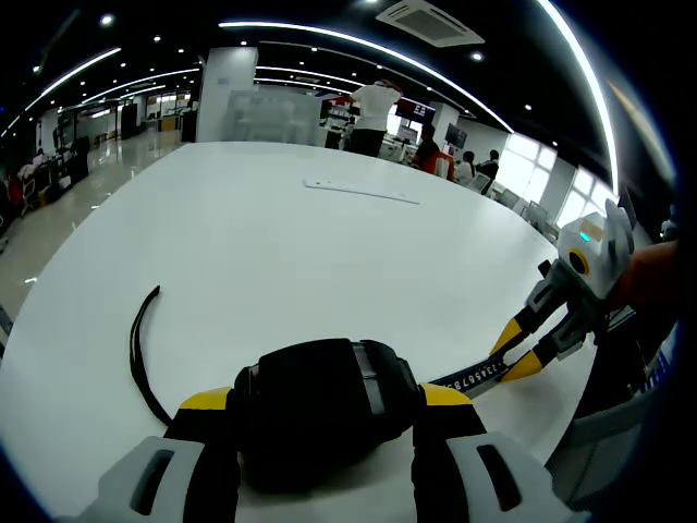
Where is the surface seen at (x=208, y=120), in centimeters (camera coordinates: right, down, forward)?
(-143.5, -173.6, 184.3)

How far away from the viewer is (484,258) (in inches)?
14.33

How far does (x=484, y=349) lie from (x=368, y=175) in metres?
0.532

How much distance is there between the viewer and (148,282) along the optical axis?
0.177 m

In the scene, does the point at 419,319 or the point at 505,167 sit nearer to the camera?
the point at 419,319

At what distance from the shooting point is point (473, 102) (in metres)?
3.914

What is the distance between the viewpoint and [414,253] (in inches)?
12.34

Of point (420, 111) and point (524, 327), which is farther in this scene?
point (420, 111)

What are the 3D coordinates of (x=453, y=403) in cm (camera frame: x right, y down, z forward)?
(5.1, 5.6, 8.0)

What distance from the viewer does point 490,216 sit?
0.647m

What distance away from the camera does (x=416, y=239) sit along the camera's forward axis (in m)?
0.352

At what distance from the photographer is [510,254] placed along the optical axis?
42.8cm

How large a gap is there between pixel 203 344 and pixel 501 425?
0.262 metres

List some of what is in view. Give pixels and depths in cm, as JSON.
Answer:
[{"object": "tape measure", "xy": [321, 412], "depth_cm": 7.5}]

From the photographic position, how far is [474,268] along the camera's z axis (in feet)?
1.066

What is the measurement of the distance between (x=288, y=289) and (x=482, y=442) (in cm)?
19.5

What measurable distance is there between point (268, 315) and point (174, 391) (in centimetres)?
10.2

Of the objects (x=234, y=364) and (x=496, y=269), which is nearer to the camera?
(x=234, y=364)
